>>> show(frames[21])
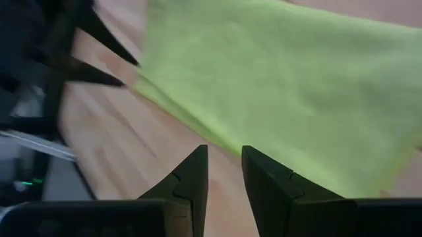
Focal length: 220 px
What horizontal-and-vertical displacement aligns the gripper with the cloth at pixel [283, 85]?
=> The move is 53 millimeters right and 15 millimeters up.
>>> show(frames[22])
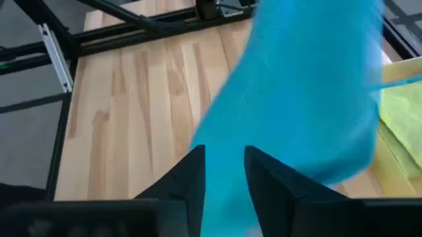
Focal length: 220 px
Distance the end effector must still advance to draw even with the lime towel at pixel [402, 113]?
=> Approx. 219 millimeters.
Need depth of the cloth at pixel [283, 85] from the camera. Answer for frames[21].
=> I'd say 188 millimeters.
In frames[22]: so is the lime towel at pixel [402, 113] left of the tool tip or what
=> no
